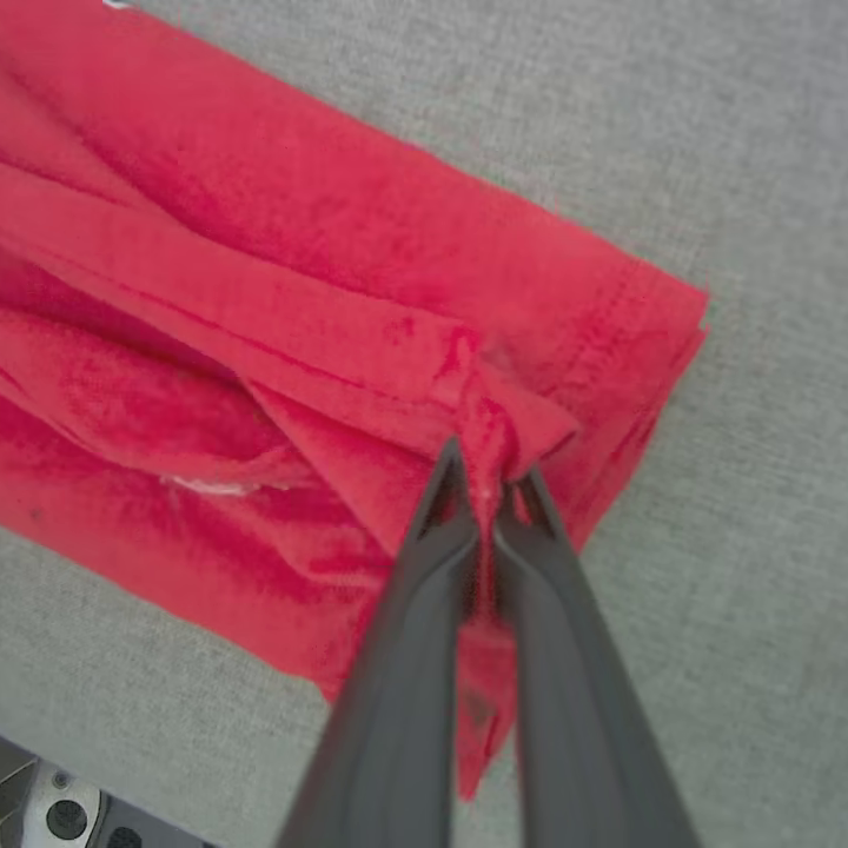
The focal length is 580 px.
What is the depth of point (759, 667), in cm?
13.1
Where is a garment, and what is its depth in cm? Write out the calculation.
Position in the image: (120, 296)
Edge pixels: (29, 538), (263, 74)
Size in the image = sqrt((263 - 29)^2 + (538 - 74)^2) = 520 px
Physical size: about 12.2 cm
Distance from the camera = focal length * physical size / size in the image = 580 * 12.2 / 520 = 13.6 cm
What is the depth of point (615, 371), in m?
0.126
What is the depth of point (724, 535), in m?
0.130
